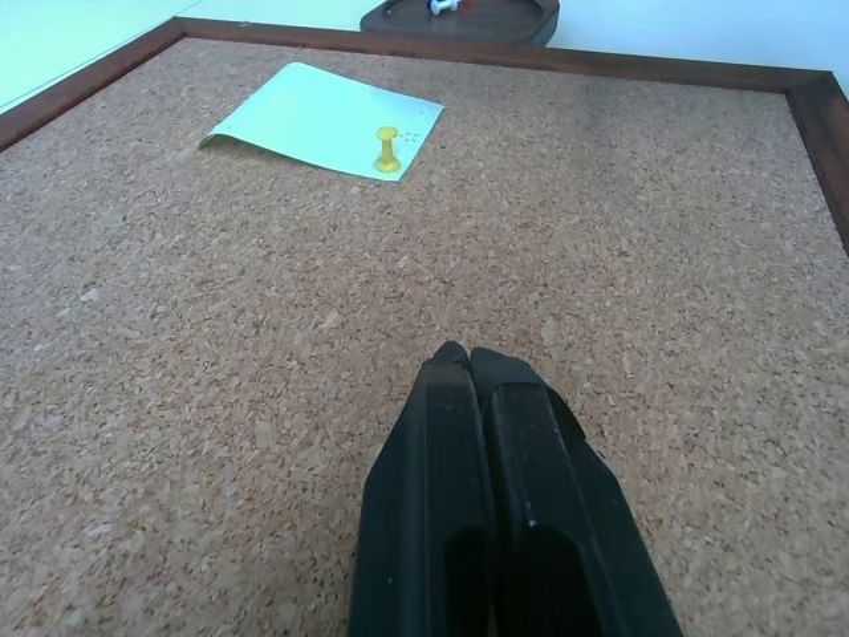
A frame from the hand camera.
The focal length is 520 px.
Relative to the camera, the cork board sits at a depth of 4.4 inches.
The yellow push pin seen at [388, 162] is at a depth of 6.4 inches.
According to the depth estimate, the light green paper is 7.3 inches from the camera.
